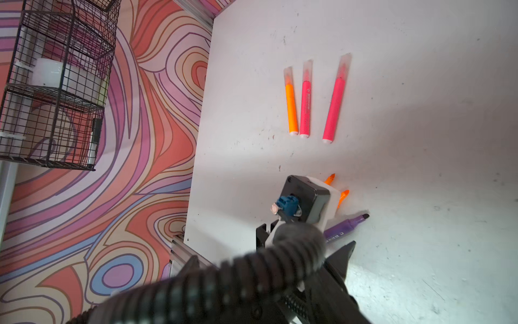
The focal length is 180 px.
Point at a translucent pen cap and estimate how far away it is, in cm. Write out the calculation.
Location: (308, 64)
Edge pixels: (307, 80), (308, 60)
Apparent size = sqrt((308 - 307)^2 + (80 - 60)^2) = 20 px
Actual size: about 4.0 cm
Depth = focal length * actual size / apparent size = 180 * 4.0 / 20 = 36.0 cm
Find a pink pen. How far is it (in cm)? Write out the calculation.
Location: (328, 138)
Edge pixels: (327, 143), (346, 54)
Apparent size = sqrt((346 - 327)^2 + (143 - 54)^2) = 91 px
Actual size: about 14.4 cm
Depth = focal length * actual size / apparent size = 180 * 14.4 / 91 = 28.5 cm
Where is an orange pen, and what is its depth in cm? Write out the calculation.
Location: (288, 72)
Edge pixels: (287, 67), (294, 135)
Apparent size = sqrt((294 - 287)^2 + (135 - 67)^2) = 68 px
Actual size: about 14.3 cm
Depth = focal length * actual size / apparent size = 180 * 14.3 / 68 = 37.9 cm
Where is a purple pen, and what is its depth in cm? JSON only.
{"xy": [333, 233], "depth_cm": 26.5}
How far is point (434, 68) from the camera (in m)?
0.227
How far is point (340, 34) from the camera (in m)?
0.314
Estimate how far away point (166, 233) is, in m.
0.592
